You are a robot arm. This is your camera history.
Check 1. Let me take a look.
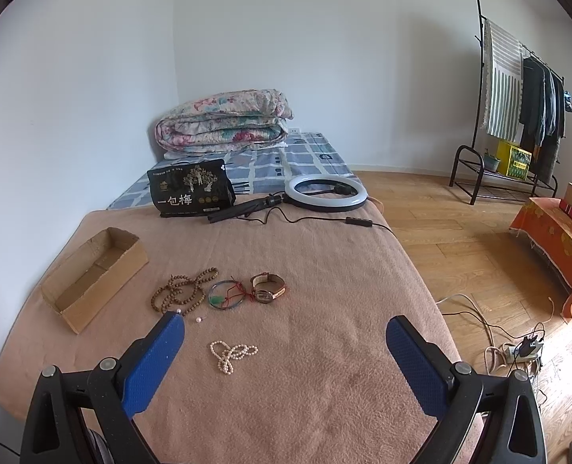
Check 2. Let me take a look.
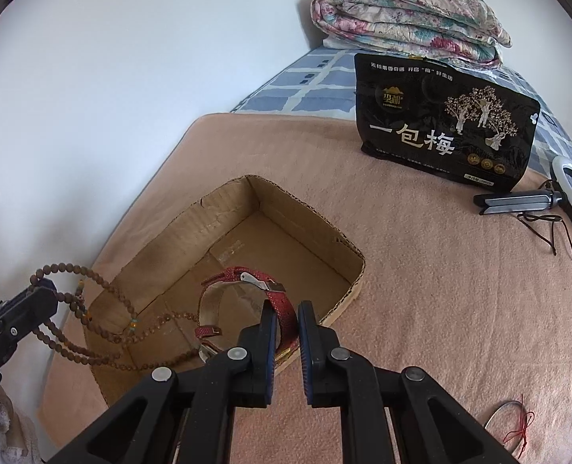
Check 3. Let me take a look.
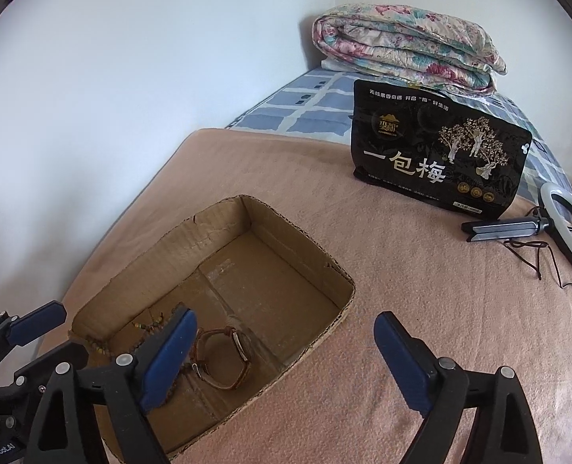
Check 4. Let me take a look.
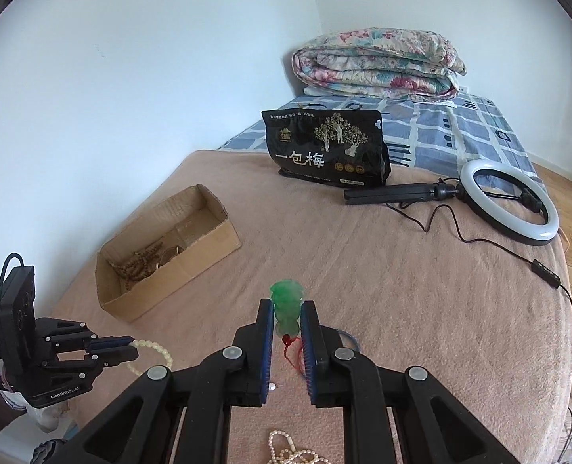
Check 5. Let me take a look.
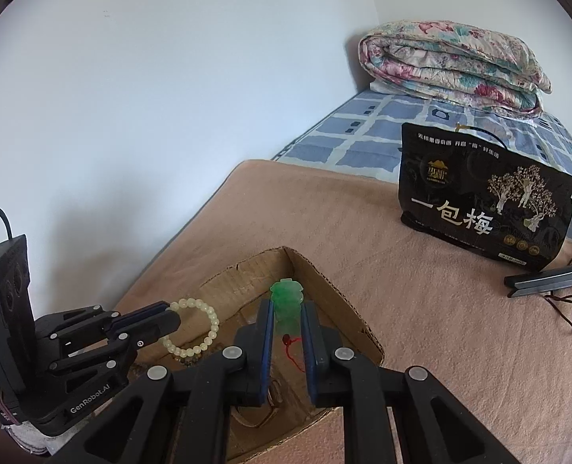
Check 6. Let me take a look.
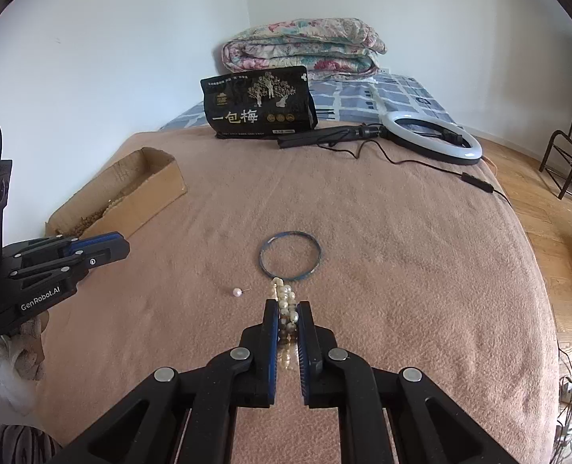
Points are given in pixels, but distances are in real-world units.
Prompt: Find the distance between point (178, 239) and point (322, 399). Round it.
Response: roughly 30 cm

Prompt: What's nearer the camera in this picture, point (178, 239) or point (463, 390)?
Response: point (463, 390)

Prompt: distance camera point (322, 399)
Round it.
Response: roughly 6 cm

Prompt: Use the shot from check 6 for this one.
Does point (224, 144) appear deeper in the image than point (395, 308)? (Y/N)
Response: Y

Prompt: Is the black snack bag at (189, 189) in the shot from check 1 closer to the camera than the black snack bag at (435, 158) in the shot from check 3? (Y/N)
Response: N

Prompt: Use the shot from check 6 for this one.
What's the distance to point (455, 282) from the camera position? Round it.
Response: roughly 22 cm

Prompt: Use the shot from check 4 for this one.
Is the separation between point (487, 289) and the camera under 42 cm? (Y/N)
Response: Y

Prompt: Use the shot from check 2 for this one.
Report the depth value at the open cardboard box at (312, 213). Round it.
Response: roughly 21 cm

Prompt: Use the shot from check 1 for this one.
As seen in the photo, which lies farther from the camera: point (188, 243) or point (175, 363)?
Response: point (188, 243)

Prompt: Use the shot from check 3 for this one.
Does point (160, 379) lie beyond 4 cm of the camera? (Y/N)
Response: Y

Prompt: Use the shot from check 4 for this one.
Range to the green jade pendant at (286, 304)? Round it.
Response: roughly 12 cm

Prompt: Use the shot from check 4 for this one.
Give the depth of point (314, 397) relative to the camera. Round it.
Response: roughly 6 cm

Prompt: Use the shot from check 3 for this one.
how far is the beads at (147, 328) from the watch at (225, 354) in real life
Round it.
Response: roughly 9 cm

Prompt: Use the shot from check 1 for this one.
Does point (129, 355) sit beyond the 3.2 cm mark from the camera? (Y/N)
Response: Y

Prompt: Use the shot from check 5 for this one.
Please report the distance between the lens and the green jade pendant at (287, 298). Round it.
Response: roughly 12 cm

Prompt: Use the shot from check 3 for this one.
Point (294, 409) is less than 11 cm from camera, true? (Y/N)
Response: N

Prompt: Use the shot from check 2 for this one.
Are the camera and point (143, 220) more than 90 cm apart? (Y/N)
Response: N

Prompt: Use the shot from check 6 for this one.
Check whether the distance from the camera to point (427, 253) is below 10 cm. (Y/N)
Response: N

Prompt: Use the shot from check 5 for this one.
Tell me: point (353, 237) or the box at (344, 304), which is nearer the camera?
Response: the box at (344, 304)

